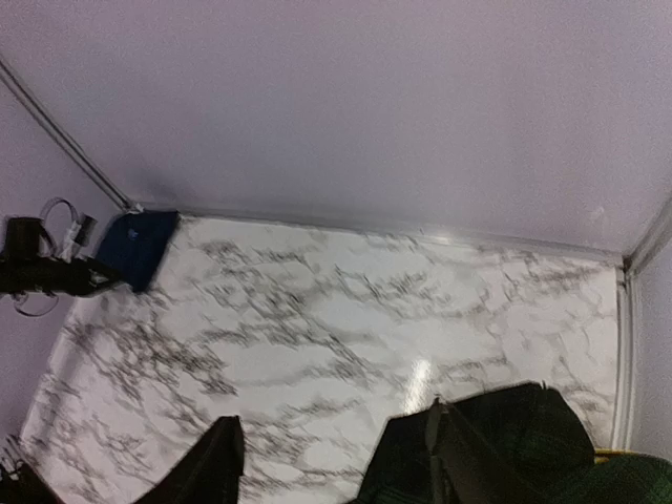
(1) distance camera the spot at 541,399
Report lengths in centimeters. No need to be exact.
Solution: 32
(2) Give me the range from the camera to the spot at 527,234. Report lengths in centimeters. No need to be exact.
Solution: 52
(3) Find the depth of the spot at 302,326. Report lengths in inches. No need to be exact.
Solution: 22
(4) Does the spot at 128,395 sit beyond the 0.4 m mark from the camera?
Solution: yes
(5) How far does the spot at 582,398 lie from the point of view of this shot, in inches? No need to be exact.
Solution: 15
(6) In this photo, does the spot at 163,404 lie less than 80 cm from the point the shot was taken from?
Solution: yes
